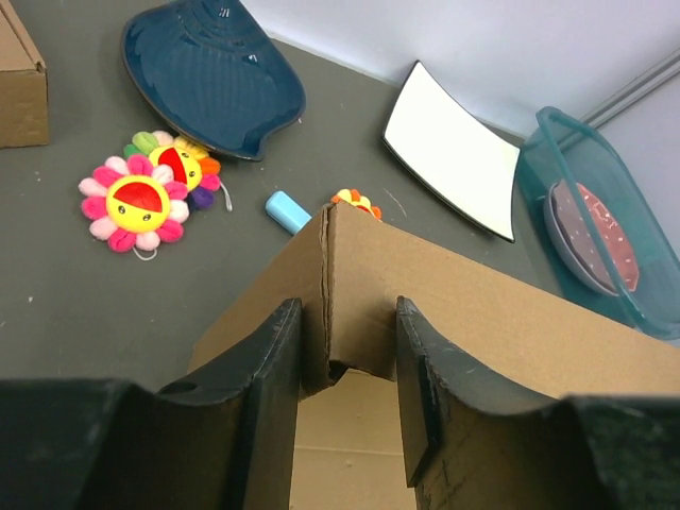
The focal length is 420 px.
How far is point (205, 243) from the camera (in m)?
0.317
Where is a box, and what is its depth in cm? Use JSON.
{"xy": [22, 64], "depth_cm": 23.5}
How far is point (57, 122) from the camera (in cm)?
29.5
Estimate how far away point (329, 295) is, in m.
0.134
